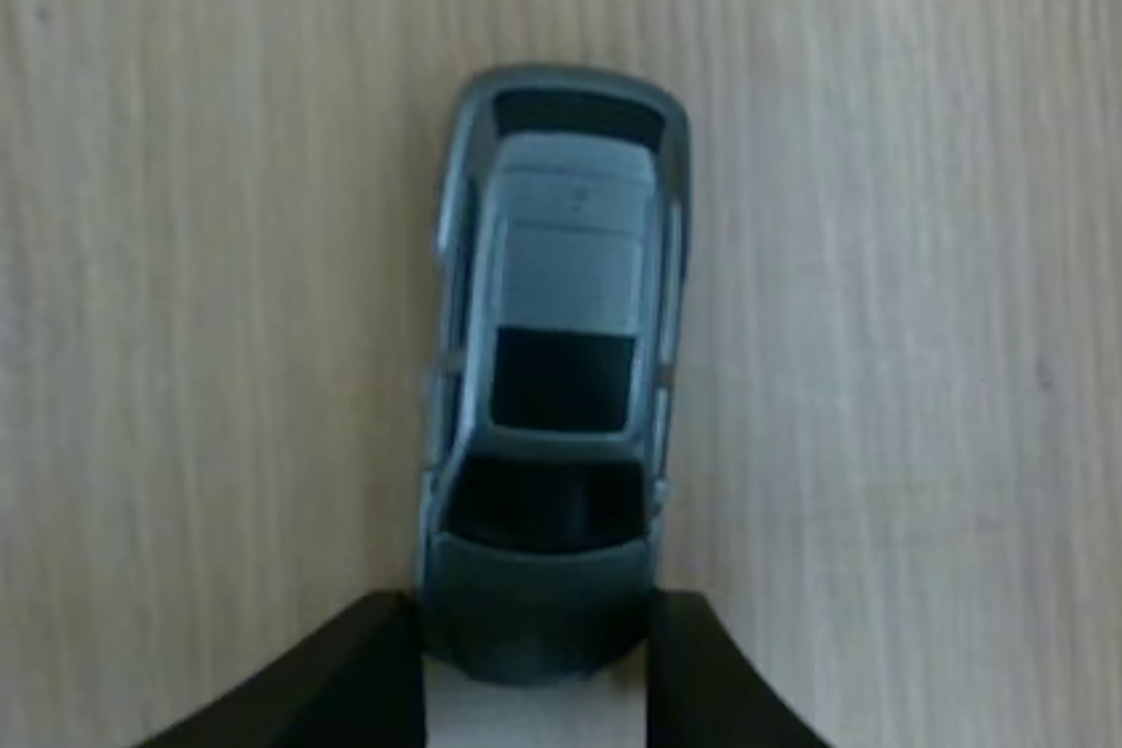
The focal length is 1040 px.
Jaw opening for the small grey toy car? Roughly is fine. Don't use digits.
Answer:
twenty-four millimetres
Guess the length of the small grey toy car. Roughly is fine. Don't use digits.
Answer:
sixty-nine millimetres
